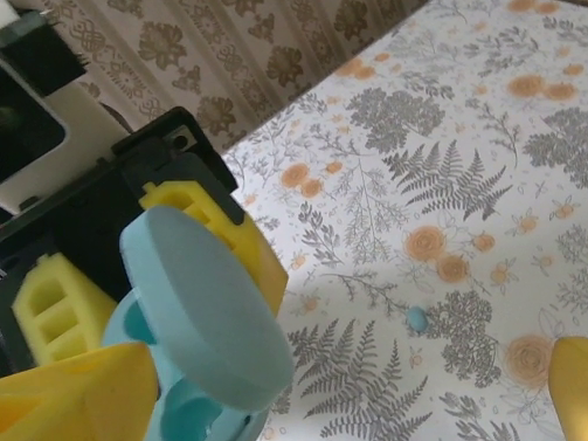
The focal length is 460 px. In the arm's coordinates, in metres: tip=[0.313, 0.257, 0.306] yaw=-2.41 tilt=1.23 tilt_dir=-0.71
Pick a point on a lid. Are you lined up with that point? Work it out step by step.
Lid: at (202, 307)
Where the gripper would land if lowered straight down: below the image
Error right in the image ≈ -0.027 m
Error up in the image ≈ 0.009 m
Image right, in the arm's axes = (cos(yaw), sin(yaw)) = (cos(-2.41), sin(-2.41)) = (-0.744, -0.668)
Image up, in the arm's axes = (-sin(yaw), cos(yaw)) = (0.668, -0.744)
Move = error right · image right + error up · image up = -0.027 · (-0.744, -0.668) + 0.009 · (0.668, -0.744) = (0.026, 0.011) m
New position = tip + move = (0.313, 0.257) + (0.026, 0.011) = (0.339, 0.268) m
Distance to move = √(0.026² + 0.011²) = 0.028 m
Lined up (within 0.02 m)? 0.028 ≥ 0.02, so no
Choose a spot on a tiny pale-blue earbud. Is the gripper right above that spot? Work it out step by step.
Tiny pale-blue earbud: at (416, 318)
Where the gripper would land if lowered straight down: below the image
Error right in the image ≈ -0.040 m
Error up in the image ≈ 0.157 m
Image right, in the arm's axes = (cos(yaw), sin(yaw)) = (cos(-2.41), sin(-2.41)) = (-0.744, -0.668)
Image up, in the arm's axes = (-sin(yaw), cos(yaw)) = (0.668, -0.744)
Move = error right · image right + error up · image up = -0.040 · (-0.744, -0.668) + 0.157 · (0.668, -0.744) = (0.135, -0.090) m
New position = tip + move = (0.313, 0.257) + (0.135, -0.090) = (0.448, 0.167) m
Distance to move = √(0.135² + (-0.090)²) = 0.162 m
Lined up (within 0.02 m)? 0.162 ≥ 0.02, so no
